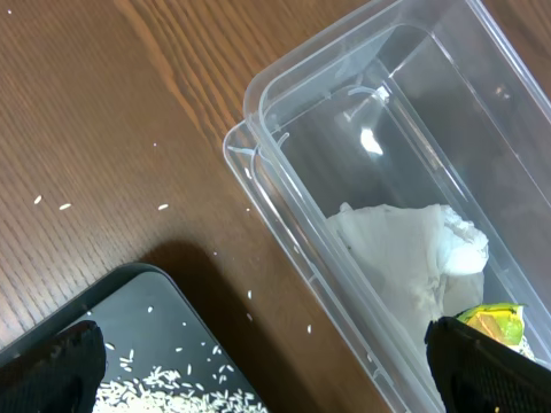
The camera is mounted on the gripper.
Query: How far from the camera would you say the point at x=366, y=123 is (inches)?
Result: It's roughly 11.4 inches from the lens.
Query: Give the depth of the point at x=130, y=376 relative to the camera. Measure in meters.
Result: About 0.249 meters from the camera.
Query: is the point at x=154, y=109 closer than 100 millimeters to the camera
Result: No
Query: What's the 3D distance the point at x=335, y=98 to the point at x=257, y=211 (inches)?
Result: Looks like 4.1 inches.
